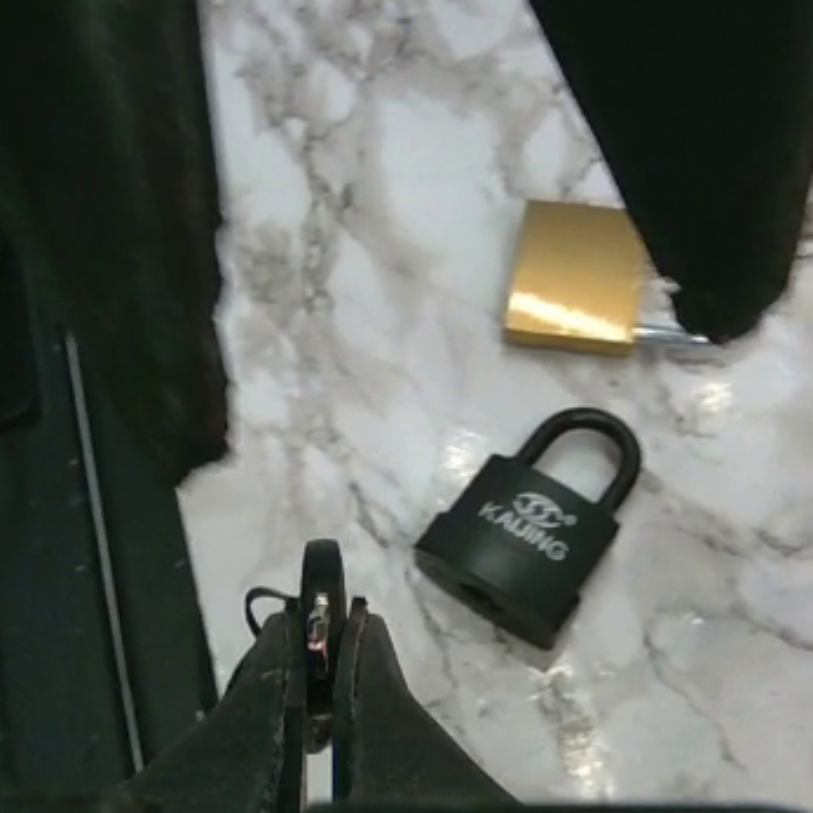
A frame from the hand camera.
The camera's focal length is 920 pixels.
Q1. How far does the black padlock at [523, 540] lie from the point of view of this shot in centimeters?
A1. About 30.6 cm from the camera.

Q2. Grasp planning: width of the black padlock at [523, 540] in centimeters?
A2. Approximately 5.0 cm.

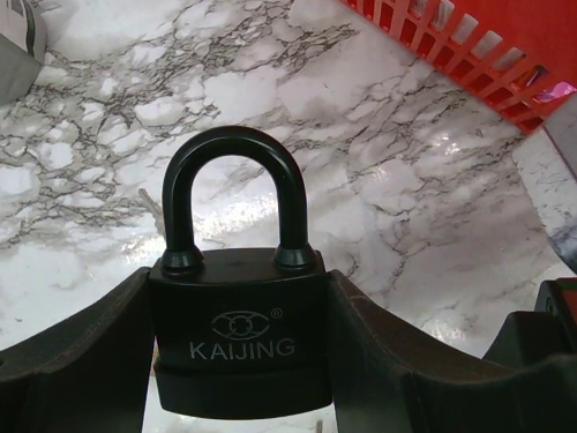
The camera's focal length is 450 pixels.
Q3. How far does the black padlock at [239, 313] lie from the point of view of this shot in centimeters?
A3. About 12.8 cm from the camera.

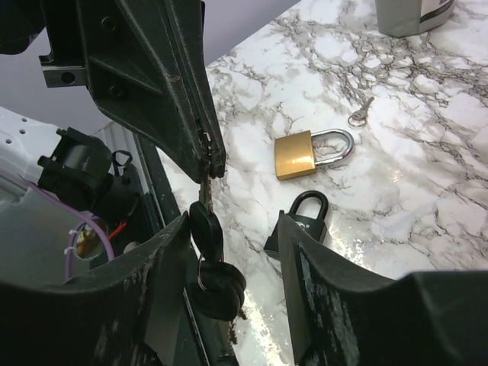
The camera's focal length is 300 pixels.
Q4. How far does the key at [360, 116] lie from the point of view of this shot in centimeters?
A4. About 39.4 cm from the camera.

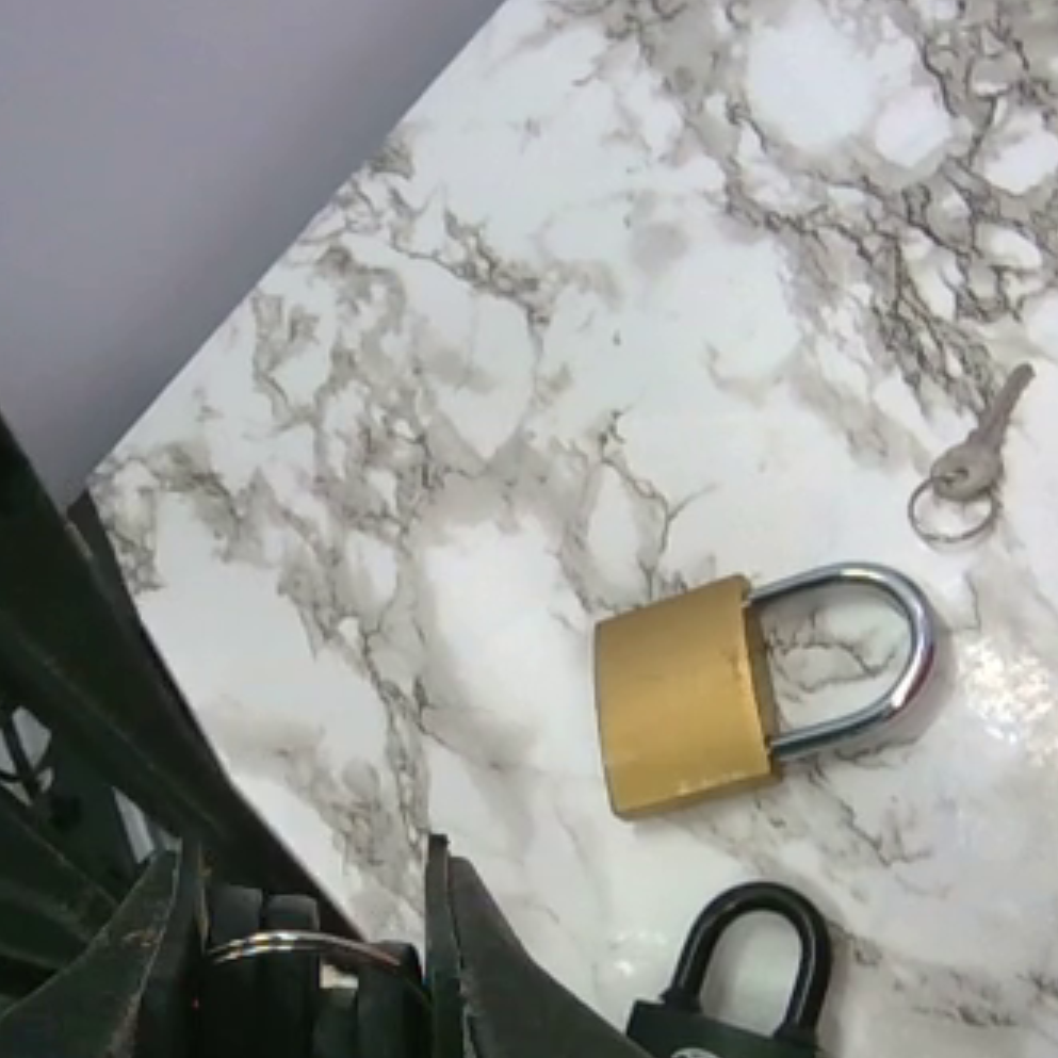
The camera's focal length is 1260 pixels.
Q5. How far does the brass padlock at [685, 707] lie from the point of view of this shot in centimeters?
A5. About 36.9 cm from the camera.

